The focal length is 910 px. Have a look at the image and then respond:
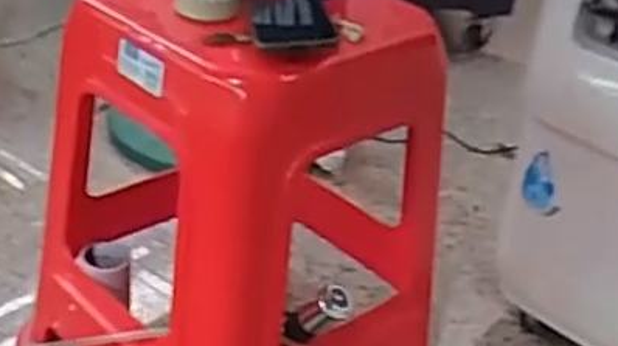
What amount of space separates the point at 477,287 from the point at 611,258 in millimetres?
278

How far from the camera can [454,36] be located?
2052mm

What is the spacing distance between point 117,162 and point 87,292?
1.901ft

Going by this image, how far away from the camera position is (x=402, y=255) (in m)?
1.218

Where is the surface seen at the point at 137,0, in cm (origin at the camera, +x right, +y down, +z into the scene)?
(-18.2, -18.2, 96.6)

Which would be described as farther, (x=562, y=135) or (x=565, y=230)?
(x=565, y=230)

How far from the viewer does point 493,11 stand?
2410 mm

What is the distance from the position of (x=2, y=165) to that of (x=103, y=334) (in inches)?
26.34

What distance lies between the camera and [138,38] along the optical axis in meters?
0.859

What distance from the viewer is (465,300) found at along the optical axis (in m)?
1.362

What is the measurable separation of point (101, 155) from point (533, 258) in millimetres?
758

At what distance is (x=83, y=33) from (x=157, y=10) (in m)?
0.079

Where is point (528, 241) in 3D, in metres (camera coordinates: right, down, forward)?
(0.282, 0.089, 1.199)

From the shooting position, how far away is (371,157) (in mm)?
1583

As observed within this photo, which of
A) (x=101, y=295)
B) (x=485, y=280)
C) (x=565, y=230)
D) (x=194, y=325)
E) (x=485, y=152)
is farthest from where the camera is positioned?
(x=485, y=152)

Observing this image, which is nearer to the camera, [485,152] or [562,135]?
[562,135]

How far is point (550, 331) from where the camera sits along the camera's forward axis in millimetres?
1276

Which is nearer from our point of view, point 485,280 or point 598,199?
point 598,199

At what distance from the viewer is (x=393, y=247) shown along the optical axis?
1205 mm

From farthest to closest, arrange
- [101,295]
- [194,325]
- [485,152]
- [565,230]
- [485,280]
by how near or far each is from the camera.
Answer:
[485,152], [485,280], [565,230], [101,295], [194,325]

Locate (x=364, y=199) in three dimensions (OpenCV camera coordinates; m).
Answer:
(0.098, 0.048, 1.648)

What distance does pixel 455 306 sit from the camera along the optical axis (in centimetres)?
134.6

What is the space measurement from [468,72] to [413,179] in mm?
957
